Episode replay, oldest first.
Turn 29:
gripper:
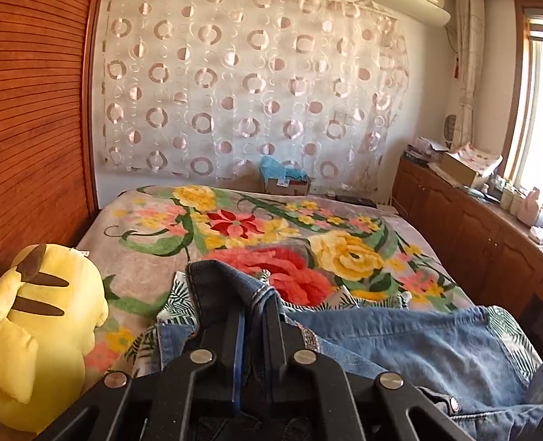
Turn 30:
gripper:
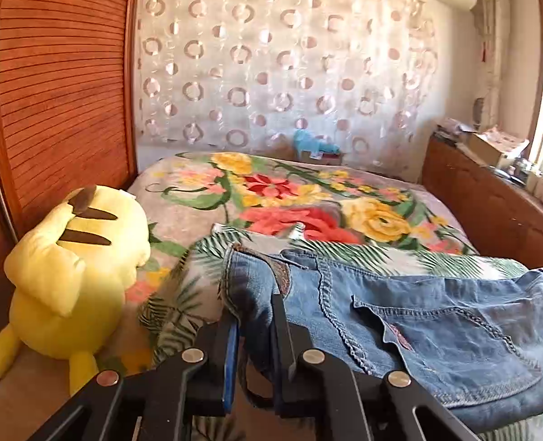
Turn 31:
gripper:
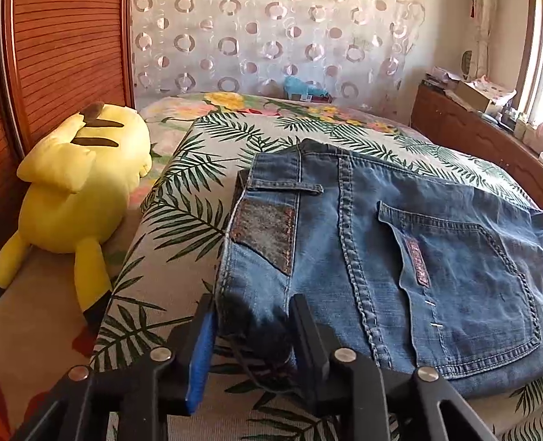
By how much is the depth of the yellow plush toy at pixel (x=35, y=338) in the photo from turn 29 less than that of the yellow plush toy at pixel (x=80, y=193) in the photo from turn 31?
101 mm

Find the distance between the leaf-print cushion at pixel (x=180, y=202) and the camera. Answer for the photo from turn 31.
236 mm

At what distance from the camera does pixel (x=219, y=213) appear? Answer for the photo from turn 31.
233 mm

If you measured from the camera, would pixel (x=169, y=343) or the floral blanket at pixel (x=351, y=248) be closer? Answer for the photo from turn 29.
pixel (x=169, y=343)

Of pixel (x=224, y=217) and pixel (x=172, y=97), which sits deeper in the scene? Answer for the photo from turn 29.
pixel (x=172, y=97)

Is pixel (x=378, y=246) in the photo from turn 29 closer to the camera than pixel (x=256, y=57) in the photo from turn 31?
yes

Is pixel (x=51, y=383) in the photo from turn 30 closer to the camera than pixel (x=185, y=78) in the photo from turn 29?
yes

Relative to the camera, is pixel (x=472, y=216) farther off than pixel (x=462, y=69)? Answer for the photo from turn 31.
no

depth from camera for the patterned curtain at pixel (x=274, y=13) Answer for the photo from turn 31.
1553 mm

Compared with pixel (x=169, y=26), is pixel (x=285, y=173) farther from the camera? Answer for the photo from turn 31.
no

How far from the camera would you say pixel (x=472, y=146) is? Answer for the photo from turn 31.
1412 mm

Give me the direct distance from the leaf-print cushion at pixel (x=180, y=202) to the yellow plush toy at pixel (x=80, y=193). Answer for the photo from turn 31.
258 mm

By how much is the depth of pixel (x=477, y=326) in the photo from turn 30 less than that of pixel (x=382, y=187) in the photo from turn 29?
1916 mm

